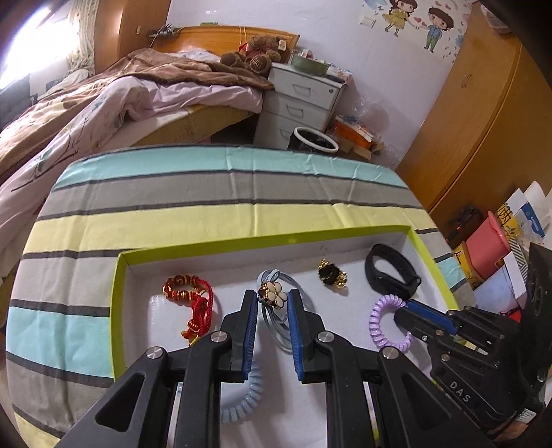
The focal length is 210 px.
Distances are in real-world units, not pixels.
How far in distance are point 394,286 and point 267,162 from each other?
209 millimetres

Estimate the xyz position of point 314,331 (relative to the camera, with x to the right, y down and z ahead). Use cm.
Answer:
(1.7, 3.8, 8.2)

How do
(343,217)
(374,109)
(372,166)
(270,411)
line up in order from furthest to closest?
(374,109) > (372,166) > (343,217) > (270,411)

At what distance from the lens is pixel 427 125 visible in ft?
3.228

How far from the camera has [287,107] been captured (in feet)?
3.327

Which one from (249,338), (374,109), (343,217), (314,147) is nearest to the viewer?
(249,338)

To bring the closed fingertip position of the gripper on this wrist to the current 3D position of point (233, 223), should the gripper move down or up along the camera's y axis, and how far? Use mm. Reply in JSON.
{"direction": "up", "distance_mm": 51}

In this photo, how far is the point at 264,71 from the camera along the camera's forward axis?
2.882ft

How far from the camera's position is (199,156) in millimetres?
238

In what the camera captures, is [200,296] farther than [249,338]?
Yes

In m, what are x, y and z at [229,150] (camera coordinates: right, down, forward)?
(-0.059, -0.122, 0.260)

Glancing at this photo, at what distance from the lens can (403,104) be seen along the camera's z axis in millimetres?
1053

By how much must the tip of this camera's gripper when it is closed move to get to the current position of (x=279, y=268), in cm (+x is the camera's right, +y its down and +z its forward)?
(0.5, -1.3, 3.7)

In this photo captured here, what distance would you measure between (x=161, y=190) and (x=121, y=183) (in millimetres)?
55

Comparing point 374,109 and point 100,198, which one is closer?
point 100,198

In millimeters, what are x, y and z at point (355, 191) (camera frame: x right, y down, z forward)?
(114, -70, 277)

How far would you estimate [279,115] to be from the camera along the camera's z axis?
42.00 inches

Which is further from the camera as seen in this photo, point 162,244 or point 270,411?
point 162,244

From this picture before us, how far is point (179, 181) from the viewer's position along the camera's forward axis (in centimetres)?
20.7

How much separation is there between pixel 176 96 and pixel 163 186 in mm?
654

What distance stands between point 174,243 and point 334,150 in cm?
100.2

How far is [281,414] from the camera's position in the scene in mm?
101

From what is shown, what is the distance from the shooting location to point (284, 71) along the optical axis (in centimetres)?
85.5

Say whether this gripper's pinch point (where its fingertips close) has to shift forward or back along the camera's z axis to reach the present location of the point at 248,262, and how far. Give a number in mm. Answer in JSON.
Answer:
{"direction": "forward", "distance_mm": 27}

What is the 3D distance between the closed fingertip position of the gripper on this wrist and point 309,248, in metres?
0.059

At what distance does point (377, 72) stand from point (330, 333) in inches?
64.64
